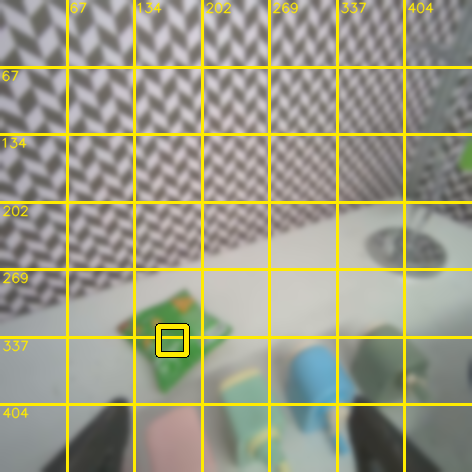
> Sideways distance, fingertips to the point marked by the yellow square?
left by 3 inches
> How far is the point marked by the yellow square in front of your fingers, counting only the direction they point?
9 inches
